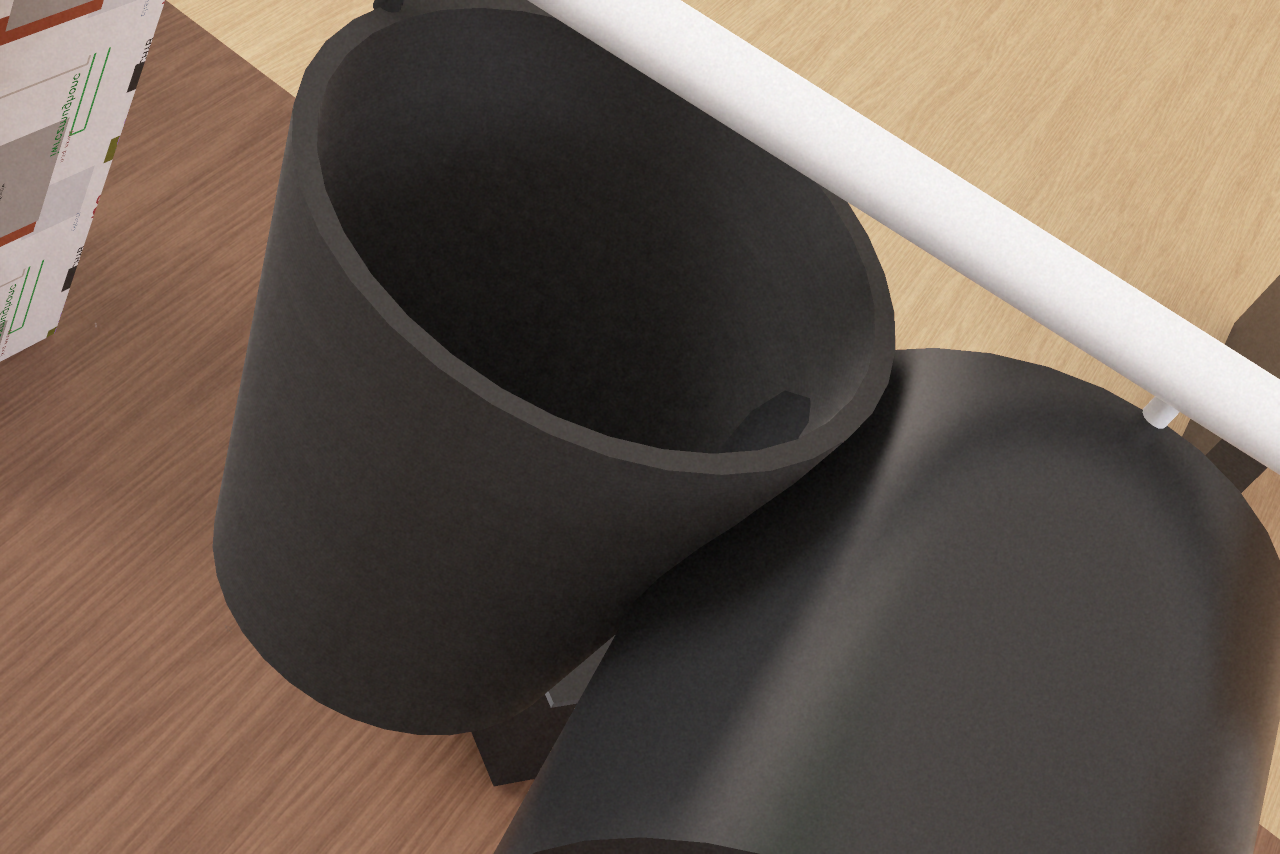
the surface at (x=722, y=168) distance from lens: 11 inches.
camera range to the cup at (x=563, y=296): 11 inches.
depth difference (the surface at (x=1126, y=264) farther than the surface at (x=31, y=197)): 73 inches.
sensor-to-surface at (x=778, y=621) distance: 9 inches.
depth at the surface at (x=814, y=184): 10 inches.
depth of the surface at (x=131, y=341): 22 inches.
